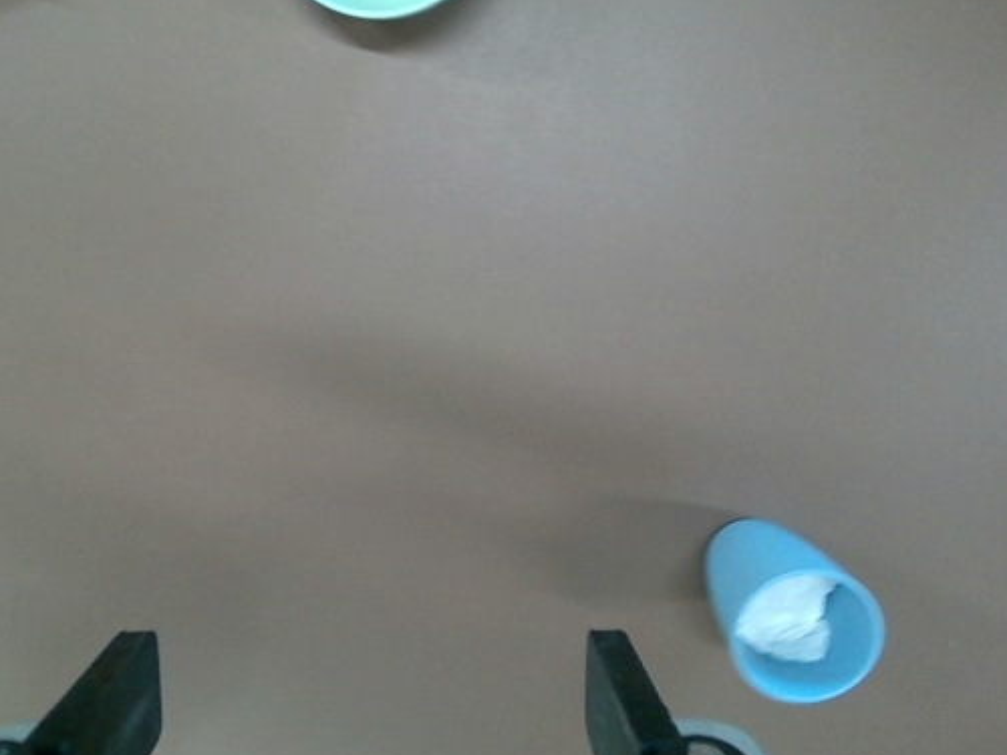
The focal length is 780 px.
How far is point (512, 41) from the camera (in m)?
0.467
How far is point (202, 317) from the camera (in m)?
0.517
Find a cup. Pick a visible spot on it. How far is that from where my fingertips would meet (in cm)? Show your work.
Where the fingertips would meet: at (374, 652), depth ≈ 16.4 cm
Cup: at (754, 554), depth ≈ 46.0 cm
Ahead = object depth - fingertip depth = 46.0 - 16.4 = 29.6 cm
Right of the fingertips ≈ 20.6 cm
Down from the fingertips ≈ 5.5 cm
Total distance = sqrt(ahead^2 + right^2 + down^2) = sqrt(29.6^2 + 20.6^2 + 5.5^2) = 36.5 cm
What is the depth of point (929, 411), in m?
0.488
